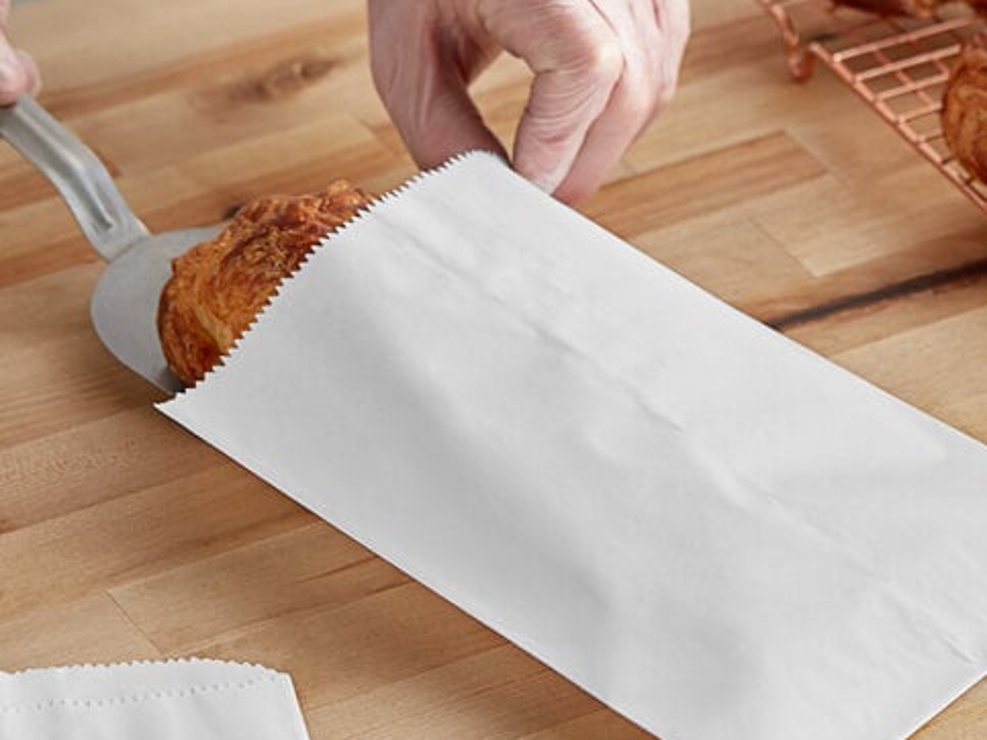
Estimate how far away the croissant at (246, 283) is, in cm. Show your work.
Endpoints: (352, 186), (173, 376)
Physical span ~ 8.2 cm
Apparent span = sqrt((352 - 173)**2 + (376 - 186)**2) = 261 px
Focal length ~ 3390 px
Distance = focal length * physical span / apparent span = 3390 * 8.2 / 261 = 106.5 cm
